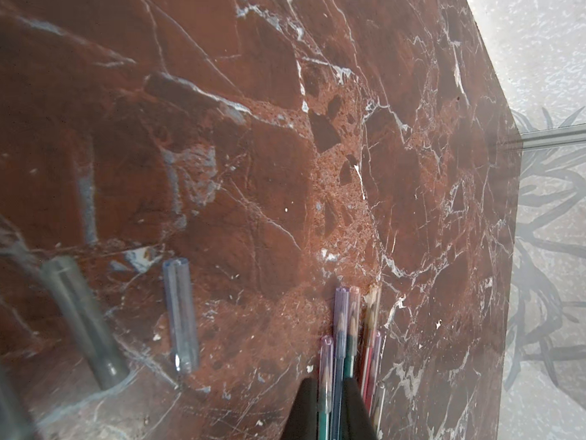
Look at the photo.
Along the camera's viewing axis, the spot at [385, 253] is 24 centimetres out.
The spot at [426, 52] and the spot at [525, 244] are 60 centimetres apart.
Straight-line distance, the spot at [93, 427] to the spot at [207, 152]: 11 centimetres.
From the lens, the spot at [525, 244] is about 63 centimetres away.
